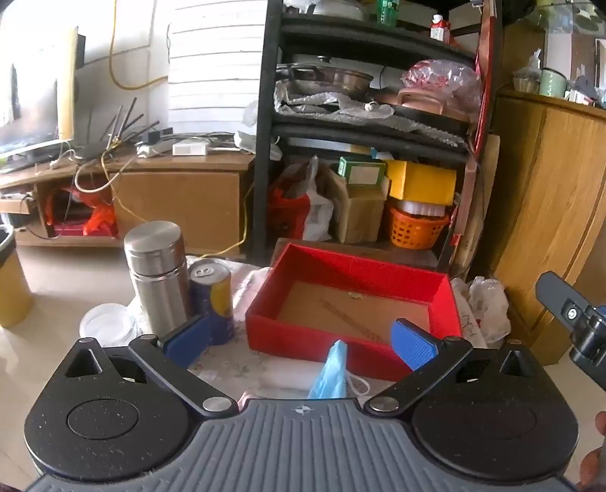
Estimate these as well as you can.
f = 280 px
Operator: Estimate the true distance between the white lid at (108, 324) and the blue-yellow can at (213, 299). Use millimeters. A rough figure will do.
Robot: Looks like 131 mm.
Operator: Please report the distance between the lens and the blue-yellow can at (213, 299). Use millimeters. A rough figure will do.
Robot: 320 mm, roughly.
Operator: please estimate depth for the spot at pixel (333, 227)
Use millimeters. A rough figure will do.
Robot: The depth is 888 mm.
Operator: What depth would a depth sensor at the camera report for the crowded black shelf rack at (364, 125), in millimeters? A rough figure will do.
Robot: I'd say 606 mm.
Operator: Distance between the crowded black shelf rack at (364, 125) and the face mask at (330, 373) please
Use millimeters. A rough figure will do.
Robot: 553 mm
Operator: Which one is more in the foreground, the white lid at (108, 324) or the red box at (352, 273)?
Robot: The white lid is nearer.
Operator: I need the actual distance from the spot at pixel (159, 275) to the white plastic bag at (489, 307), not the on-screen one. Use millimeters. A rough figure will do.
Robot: approx 740 mm
